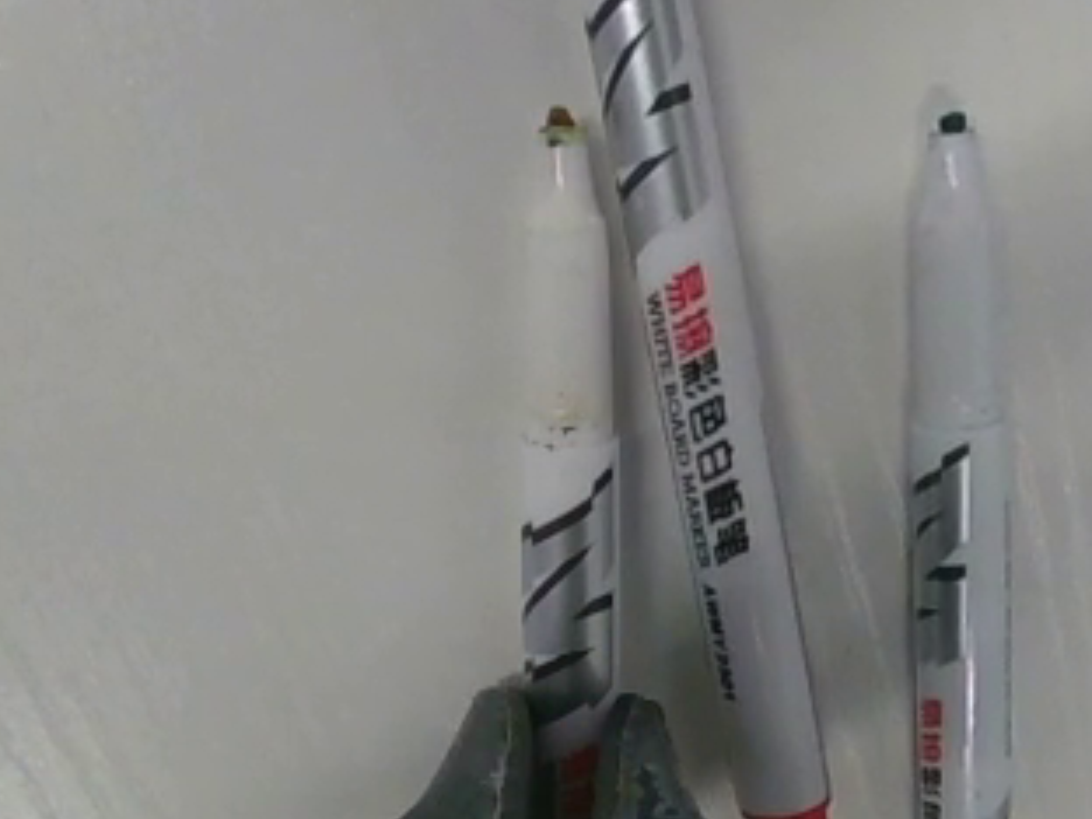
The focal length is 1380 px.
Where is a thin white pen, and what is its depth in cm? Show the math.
Location: (960, 386)
Edge pixels: (911, 553), (1009, 553)
Size in pixels = 1009 - 911 = 98 px
Actual size ≈ 1.0 cm
Distance = focal length × actual size / size in pixels = 1380 × 1.0 / 98 = 14.1 cm
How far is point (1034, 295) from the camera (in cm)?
14.3
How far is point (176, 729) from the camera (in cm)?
14.4
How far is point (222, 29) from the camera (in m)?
0.122
